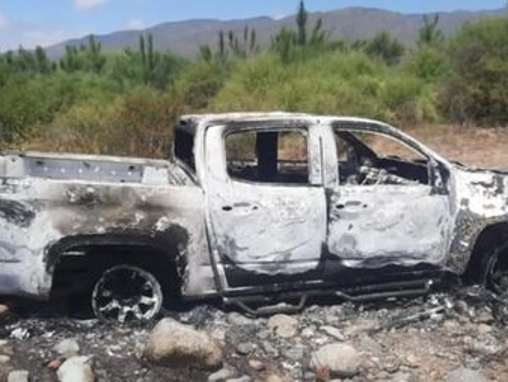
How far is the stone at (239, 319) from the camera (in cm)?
535.2
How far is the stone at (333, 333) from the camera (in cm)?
516.2
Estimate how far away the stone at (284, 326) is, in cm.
524.2
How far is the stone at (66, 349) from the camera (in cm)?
477.0
